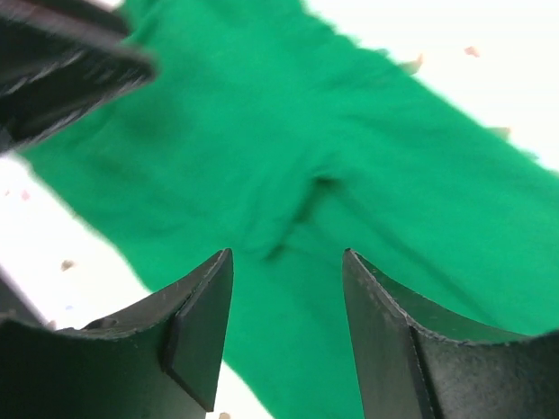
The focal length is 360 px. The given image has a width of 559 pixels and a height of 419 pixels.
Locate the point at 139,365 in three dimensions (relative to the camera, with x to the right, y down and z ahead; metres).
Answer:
(-0.023, 0.026, 0.058)

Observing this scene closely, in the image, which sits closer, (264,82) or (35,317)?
(264,82)

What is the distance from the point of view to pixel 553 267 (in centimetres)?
18.4

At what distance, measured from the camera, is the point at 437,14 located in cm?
22.2

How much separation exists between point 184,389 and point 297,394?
0.16m

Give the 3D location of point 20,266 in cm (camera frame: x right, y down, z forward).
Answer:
(-22.2, 4.9, 30.5)

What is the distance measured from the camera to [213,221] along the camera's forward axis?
0.25m

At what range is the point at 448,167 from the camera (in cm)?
20.2

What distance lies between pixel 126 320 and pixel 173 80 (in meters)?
0.23

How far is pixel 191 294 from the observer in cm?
9.5

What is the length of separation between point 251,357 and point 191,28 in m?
0.24

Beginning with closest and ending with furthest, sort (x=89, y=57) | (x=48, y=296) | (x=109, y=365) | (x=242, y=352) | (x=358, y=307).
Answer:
(x=109, y=365), (x=358, y=307), (x=89, y=57), (x=242, y=352), (x=48, y=296)

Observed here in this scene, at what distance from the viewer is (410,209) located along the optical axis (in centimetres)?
20.8

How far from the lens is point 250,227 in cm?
24.2

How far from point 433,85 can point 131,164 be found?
0.718ft

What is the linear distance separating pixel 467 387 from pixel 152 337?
53mm

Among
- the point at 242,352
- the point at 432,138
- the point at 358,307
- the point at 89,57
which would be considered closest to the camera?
the point at 358,307

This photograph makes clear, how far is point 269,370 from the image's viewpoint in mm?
226

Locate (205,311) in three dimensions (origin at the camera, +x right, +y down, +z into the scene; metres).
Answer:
(-0.021, 0.029, 0.101)

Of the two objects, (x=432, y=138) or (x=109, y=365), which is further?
(x=432, y=138)

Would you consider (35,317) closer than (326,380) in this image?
No

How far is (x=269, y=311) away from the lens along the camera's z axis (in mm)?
231

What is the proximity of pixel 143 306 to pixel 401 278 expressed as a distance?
0.529 ft
